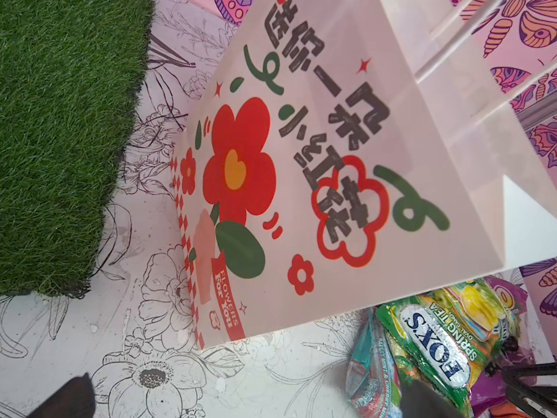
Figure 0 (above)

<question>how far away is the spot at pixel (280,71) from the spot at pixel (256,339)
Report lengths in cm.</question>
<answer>25.2</answer>
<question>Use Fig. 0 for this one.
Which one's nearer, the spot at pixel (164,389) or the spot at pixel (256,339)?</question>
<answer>spot at pixel (164,389)</answer>
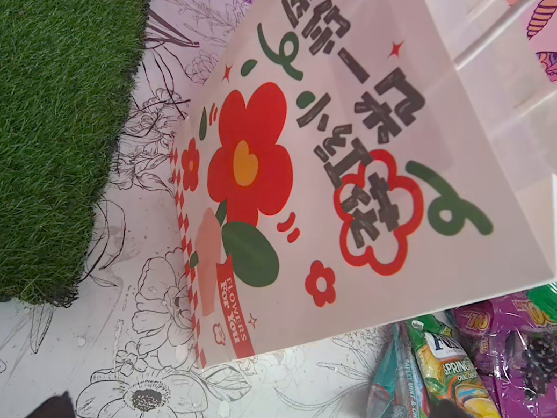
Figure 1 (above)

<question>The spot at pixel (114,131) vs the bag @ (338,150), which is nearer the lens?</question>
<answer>bag @ (338,150)</answer>
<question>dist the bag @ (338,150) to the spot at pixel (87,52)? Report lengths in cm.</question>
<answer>31.2</answer>
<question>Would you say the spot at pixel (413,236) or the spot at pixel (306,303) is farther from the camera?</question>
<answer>spot at pixel (306,303)</answer>
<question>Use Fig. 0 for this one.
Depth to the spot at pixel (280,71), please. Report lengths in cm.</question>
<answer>20.4</answer>
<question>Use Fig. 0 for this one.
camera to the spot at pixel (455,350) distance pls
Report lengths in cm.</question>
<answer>38.2</answer>
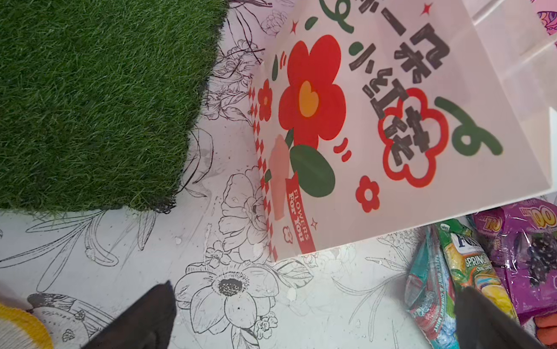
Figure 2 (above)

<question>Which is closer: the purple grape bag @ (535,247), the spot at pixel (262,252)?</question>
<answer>spot at pixel (262,252)</answer>
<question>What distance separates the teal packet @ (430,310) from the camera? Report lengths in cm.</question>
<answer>33.8</answer>
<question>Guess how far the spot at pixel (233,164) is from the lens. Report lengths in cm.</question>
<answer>34.2</answer>
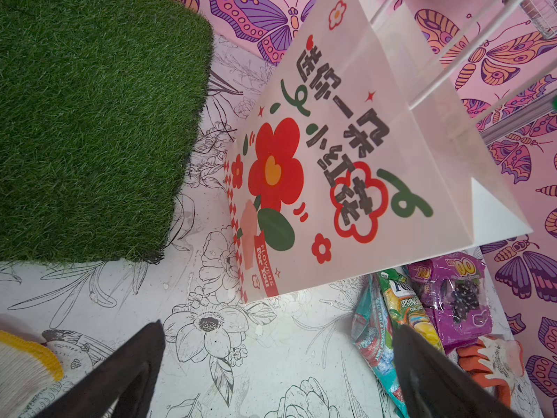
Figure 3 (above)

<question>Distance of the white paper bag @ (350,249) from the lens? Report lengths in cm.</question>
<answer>16.3</answer>
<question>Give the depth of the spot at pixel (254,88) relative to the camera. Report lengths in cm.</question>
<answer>47.6</answer>
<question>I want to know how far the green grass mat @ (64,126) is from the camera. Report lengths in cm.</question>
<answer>27.8</answer>
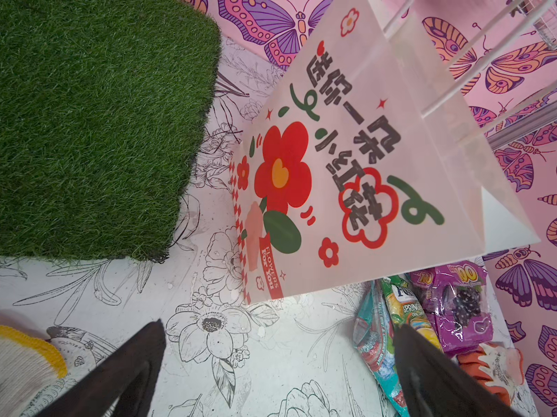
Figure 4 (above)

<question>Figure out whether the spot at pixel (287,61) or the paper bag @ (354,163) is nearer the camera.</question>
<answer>paper bag @ (354,163)</answer>
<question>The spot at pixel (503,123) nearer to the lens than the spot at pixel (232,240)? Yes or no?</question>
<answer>No</answer>
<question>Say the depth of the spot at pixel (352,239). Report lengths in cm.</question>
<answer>16.9</answer>
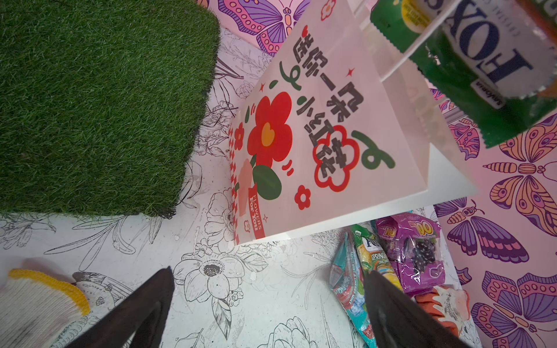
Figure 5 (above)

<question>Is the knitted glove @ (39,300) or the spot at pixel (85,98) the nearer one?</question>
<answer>knitted glove @ (39,300)</answer>
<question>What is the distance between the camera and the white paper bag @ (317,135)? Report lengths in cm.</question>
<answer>17.1</answer>
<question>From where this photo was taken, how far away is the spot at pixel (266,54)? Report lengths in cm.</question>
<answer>53.1</answer>
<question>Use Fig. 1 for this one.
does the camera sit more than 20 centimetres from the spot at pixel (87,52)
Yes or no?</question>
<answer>Yes</answer>
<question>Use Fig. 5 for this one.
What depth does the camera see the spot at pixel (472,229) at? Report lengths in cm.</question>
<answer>65.9</answer>
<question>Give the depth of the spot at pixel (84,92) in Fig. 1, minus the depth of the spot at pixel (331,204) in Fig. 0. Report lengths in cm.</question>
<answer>16.9</answer>
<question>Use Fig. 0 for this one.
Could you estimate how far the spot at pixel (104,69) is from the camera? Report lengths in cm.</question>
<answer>35.7</answer>
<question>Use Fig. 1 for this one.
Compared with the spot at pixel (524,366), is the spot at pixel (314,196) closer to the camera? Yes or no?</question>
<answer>Yes</answer>
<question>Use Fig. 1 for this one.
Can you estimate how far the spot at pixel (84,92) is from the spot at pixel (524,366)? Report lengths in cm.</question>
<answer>56.2</answer>
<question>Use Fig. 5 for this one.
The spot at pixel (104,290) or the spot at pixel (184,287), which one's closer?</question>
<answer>spot at pixel (104,290)</answer>
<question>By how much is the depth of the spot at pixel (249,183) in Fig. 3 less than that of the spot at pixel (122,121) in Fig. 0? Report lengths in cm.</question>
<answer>5.3</answer>
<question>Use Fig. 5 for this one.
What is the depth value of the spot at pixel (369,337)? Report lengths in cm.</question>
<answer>33.5</answer>
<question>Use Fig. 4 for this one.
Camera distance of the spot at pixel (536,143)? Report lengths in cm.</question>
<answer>69.9</answer>
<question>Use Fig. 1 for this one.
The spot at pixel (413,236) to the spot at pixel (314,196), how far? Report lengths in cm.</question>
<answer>5.9</answer>
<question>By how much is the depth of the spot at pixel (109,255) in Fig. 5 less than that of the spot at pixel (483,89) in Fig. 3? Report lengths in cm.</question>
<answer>40.7</answer>
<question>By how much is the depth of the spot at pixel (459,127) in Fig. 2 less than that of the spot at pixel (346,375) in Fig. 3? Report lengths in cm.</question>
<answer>21.9</answer>
